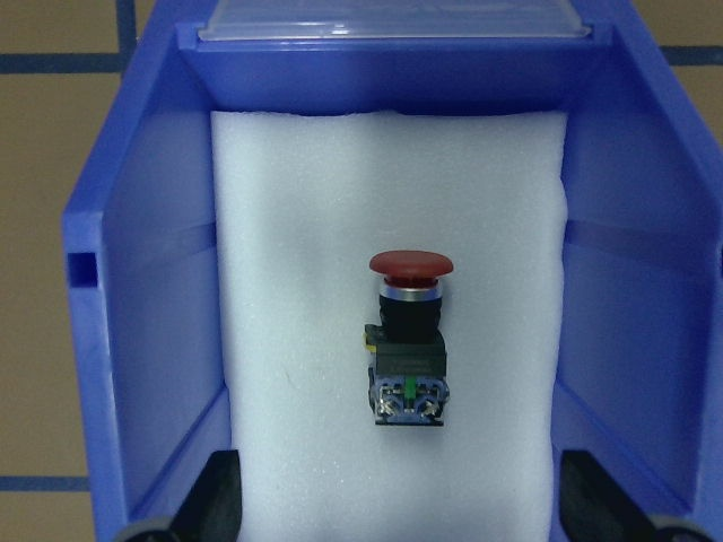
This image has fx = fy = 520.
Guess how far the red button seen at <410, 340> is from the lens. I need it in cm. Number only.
24.2
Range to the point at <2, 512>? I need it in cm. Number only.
30.4
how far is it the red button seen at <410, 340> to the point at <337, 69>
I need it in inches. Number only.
4.9
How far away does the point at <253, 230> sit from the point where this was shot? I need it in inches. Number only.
10.1
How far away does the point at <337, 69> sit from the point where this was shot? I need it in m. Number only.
0.221
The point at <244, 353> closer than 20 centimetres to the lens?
Nope.
